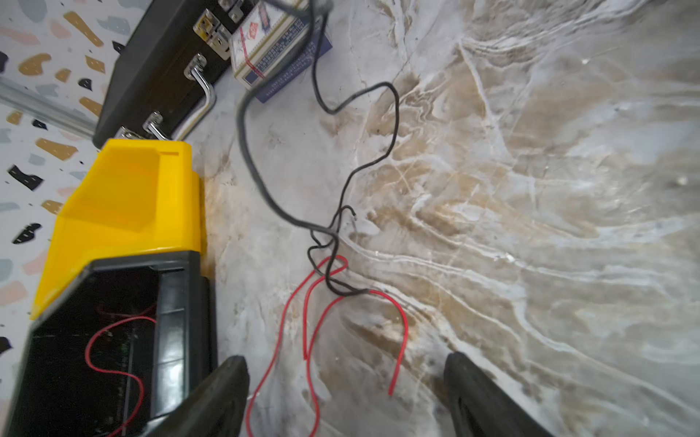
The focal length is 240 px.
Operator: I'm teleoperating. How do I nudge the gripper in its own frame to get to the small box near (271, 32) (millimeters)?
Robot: Measured from the fingertips in the end effector's frame, the small box near (271, 32) lies 62 mm left, 131 mm up and 186 mm forward.
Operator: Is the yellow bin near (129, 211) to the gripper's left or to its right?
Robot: From what I can see, left.
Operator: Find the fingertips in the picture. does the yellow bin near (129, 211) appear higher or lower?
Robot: In the picture, the yellow bin near (129, 211) appears higher than the fingertips.
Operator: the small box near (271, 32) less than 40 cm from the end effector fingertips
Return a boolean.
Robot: true
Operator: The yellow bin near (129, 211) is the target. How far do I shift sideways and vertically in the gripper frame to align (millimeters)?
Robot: Move the gripper 253 mm left and 26 mm down.
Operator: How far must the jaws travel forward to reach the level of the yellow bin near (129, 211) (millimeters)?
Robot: 201 mm ahead.
